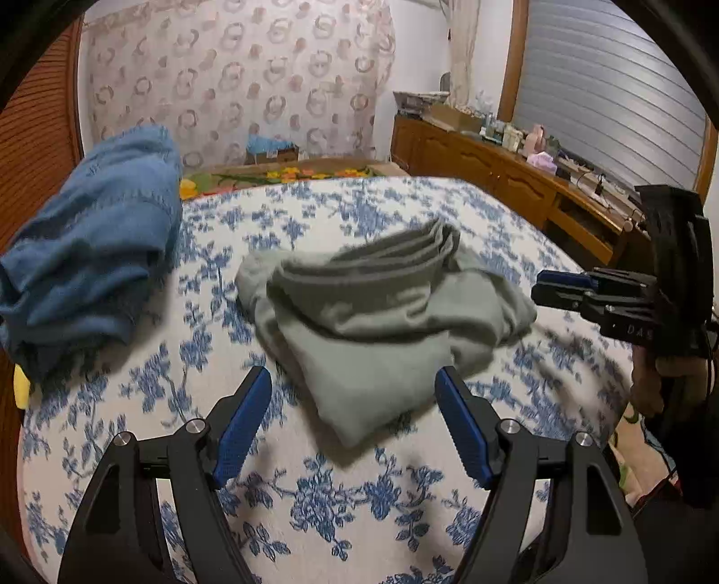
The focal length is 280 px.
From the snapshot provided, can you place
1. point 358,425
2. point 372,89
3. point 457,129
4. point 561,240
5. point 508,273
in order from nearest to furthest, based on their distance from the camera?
point 358,425
point 508,273
point 561,240
point 457,129
point 372,89

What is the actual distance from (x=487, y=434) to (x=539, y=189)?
4.575 ft

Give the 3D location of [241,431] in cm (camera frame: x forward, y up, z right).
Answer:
(8.0, -4.2, -3.7)

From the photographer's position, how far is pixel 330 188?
1.185 feet

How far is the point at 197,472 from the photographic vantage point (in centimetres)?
5.3

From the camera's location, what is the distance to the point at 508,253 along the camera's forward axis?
29.3 cm

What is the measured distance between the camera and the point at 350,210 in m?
0.317

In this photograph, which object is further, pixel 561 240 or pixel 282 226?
pixel 561 240

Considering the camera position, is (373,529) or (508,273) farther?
(508,273)

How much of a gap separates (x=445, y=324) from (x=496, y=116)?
2.029m

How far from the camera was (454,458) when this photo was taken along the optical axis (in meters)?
0.128

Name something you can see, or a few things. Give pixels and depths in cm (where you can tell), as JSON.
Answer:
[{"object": "pants", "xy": [372, 324], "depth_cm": 15.1}, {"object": "blue garment", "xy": [90, 251]}]

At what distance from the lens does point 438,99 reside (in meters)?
1.541

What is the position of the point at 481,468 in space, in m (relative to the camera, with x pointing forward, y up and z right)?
(0.061, -0.046, 0.035)

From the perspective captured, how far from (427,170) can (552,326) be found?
1805 mm

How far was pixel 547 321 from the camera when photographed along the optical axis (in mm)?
213

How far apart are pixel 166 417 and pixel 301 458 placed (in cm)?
8.3

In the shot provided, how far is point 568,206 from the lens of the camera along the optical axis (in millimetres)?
961
